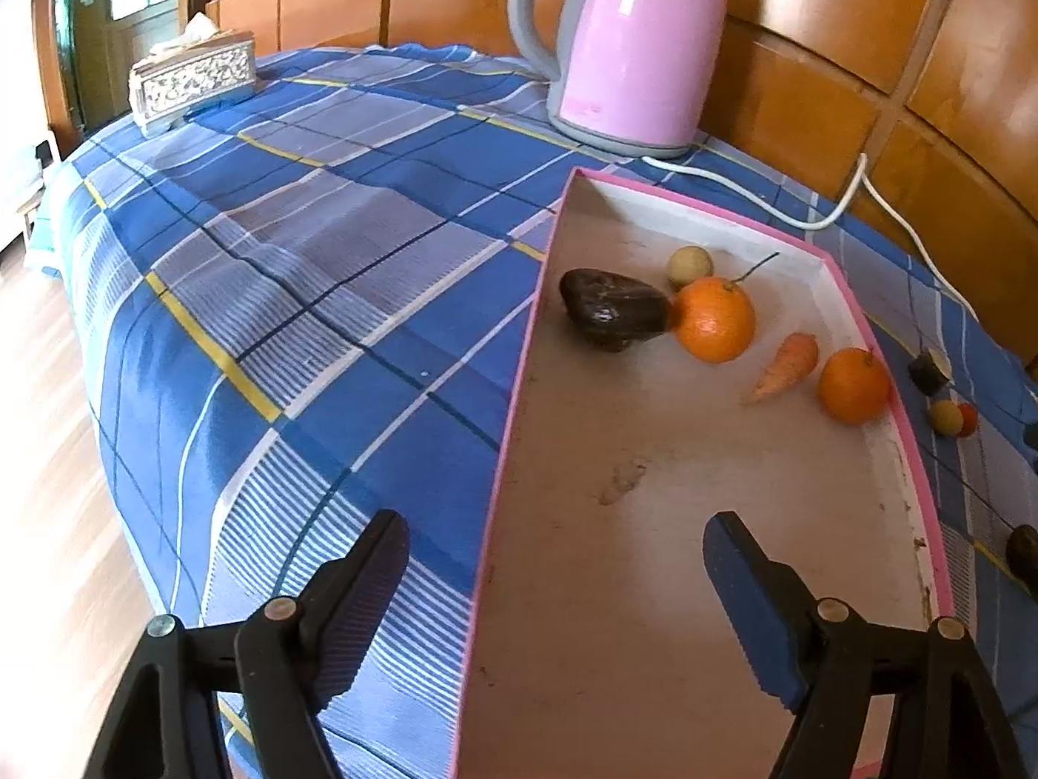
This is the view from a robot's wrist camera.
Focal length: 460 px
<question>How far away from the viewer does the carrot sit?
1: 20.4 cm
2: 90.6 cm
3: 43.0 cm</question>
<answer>1</answer>
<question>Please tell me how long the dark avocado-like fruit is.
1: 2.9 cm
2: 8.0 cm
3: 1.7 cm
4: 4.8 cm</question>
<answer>4</answer>
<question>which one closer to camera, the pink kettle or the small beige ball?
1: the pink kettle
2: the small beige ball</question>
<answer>2</answer>
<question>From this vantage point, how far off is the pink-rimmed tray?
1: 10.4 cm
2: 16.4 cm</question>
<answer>2</answer>
